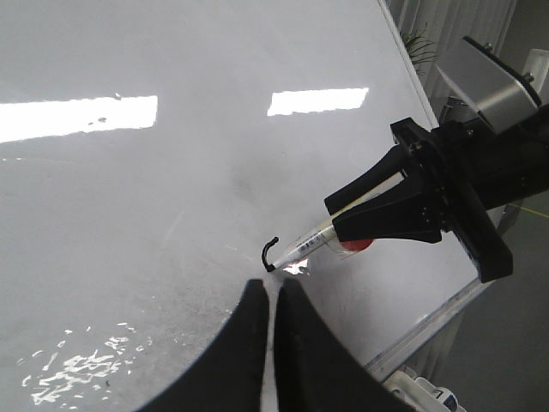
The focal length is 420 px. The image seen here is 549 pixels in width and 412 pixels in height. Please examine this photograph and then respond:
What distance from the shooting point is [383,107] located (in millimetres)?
546

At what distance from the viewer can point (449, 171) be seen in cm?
27.4

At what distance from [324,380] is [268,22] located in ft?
1.417

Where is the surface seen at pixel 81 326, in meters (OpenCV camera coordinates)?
(-0.110, 0.078, 0.243)

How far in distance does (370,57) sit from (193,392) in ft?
1.833

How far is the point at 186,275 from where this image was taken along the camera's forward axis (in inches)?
11.59

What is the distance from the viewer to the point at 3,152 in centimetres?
24.4

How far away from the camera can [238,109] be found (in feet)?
1.245

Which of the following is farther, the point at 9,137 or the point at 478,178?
the point at 478,178

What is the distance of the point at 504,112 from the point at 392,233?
109mm

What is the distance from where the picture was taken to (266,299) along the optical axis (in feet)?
0.328

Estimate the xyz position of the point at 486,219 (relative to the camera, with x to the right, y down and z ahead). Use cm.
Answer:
(12.7, 1.8, 25.5)

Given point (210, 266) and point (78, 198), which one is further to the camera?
point (210, 266)

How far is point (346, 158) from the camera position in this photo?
46.3 centimetres

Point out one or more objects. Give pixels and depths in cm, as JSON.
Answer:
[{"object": "red round sticker", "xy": [357, 245], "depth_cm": 31.9}]

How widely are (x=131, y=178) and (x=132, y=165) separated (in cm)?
1.0

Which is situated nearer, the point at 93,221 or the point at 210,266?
the point at 93,221

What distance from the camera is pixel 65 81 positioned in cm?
28.2
